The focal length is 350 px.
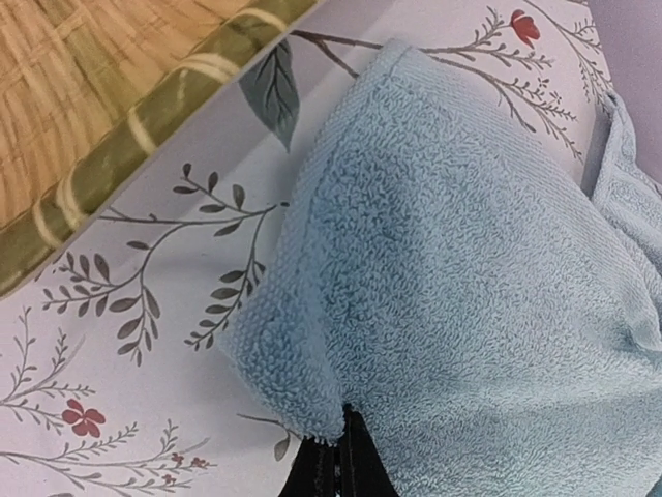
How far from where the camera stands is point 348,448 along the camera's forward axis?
0.237 feet

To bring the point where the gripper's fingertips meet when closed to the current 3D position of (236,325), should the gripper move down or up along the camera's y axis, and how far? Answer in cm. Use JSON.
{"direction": "up", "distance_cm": 3.3}

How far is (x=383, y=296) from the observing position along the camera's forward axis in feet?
0.281

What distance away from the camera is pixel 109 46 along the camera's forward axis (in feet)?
0.205

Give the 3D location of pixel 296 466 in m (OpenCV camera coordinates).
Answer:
(-0.008, 0.047, 0.066)

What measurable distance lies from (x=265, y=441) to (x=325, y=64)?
109 mm

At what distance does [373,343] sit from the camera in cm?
8.6

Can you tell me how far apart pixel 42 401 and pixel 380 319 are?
0.106 meters

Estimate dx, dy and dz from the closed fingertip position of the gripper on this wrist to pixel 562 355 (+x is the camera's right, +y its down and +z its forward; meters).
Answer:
(0.073, -0.017, 0.001)

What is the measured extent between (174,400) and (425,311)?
73mm

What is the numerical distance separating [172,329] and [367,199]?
61 mm

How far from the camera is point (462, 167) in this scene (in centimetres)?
8.9

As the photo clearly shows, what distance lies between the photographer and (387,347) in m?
0.086

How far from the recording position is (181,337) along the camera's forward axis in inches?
3.35

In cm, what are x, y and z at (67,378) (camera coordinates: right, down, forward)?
(-7.7, 3.9, 7.8)

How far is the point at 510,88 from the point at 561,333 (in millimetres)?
83

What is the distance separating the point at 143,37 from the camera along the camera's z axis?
0.203 ft

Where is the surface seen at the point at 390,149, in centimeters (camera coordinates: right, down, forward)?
(1.5, -2.4, 8.7)

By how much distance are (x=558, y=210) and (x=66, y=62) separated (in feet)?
0.468

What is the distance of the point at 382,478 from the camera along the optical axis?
0.060 m

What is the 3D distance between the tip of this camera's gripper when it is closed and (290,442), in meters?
0.016

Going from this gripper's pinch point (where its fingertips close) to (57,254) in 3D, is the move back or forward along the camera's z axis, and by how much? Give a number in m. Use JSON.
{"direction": "back", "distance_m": 0.047}
